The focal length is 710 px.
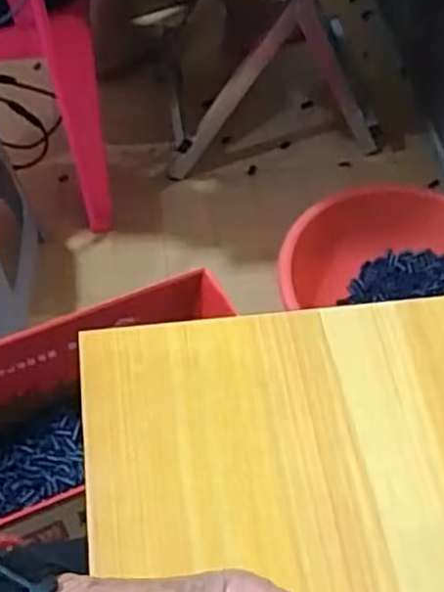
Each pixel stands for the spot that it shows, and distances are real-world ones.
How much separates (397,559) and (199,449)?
0.409ft

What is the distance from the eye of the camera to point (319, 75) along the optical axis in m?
1.58

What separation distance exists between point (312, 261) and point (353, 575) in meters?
0.80

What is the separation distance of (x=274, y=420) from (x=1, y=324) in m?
0.62

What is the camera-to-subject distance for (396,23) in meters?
1.60

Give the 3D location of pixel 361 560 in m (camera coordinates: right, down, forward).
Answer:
(0.075, 0.143, 0.374)

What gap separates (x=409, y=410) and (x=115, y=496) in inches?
7.26

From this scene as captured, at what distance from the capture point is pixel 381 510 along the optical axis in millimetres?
394

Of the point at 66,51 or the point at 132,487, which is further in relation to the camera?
the point at 66,51

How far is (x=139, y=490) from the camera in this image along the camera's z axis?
1.288ft

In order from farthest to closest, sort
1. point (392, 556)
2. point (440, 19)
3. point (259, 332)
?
point (440, 19) → point (259, 332) → point (392, 556)

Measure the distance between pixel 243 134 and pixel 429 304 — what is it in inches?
35.54

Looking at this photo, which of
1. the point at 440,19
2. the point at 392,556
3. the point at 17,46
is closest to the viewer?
the point at 392,556

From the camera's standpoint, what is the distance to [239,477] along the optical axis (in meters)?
0.40

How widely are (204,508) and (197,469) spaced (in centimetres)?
2.4

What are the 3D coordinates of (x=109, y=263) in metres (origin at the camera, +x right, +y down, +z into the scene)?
(-0.185, -0.049, 1.169)

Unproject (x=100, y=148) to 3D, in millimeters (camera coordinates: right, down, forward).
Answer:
(-186, -220, 1109)

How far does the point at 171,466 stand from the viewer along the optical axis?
40.3 centimetres

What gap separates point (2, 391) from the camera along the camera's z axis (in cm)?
85.6

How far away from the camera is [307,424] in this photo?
0.42 m

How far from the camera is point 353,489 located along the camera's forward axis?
0.40 metres

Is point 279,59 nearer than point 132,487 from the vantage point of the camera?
No

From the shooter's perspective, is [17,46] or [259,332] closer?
[259,332]
